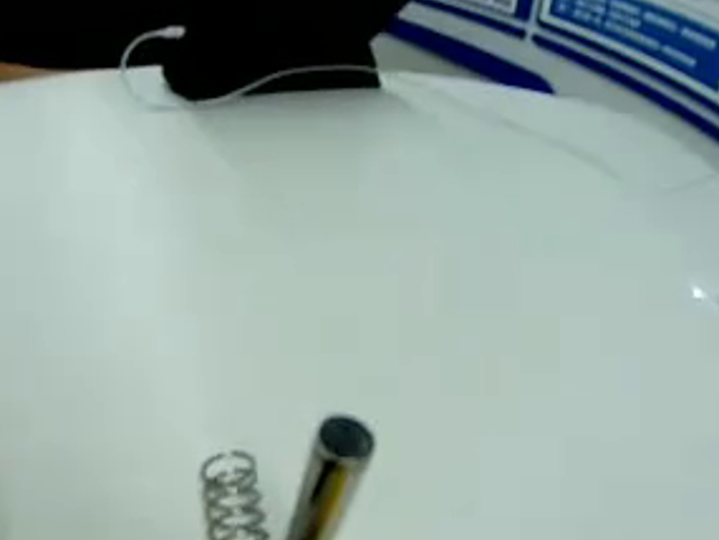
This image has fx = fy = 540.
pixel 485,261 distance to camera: 11 in.
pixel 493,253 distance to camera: 11 in.
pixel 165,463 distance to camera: 6 in.
